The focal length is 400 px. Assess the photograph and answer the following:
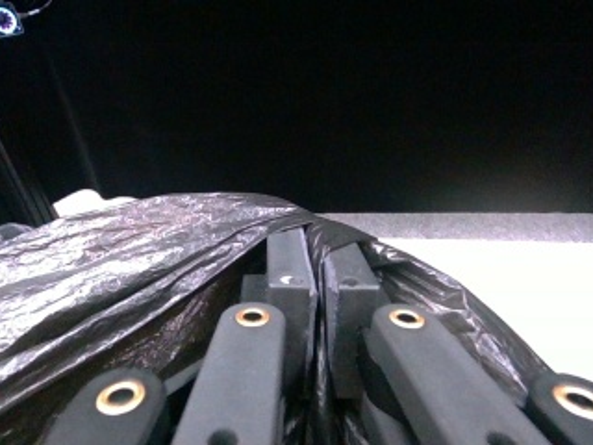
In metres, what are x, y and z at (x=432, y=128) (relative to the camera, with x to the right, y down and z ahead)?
(0.371, -0.257, 1.136)

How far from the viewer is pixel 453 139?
3.796 feet

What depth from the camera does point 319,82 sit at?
1057mm

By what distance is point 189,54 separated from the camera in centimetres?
102.0

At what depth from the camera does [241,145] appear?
3.879 feet

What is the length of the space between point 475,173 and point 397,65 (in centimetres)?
41.8

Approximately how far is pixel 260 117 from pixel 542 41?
704 mm

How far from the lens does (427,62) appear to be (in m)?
1.022

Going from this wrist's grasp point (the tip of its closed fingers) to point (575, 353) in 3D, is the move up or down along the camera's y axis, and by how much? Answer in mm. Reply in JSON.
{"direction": "down", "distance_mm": 130}

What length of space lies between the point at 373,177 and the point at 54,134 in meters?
0.985

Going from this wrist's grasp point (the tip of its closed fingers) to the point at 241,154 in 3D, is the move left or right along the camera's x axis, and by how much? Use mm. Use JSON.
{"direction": "left", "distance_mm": 166}

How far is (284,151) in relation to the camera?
119.0 cm

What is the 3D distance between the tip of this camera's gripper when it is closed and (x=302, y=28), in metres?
0.986

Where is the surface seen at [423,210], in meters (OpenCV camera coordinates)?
(0.401, -0.039, 1.319)

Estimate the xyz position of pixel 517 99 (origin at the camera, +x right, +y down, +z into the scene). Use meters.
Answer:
(0.567, -0.318, 1.079)

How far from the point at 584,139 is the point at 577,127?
0.176 ft

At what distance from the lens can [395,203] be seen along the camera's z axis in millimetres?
1302

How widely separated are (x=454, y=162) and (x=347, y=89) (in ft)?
1.284

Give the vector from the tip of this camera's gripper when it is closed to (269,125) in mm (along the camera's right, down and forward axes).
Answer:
(-78, -282, 1026)

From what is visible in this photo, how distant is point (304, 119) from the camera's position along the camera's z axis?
3.693 ft

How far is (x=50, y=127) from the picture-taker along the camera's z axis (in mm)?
1166

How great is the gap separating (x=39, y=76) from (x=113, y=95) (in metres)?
0.211
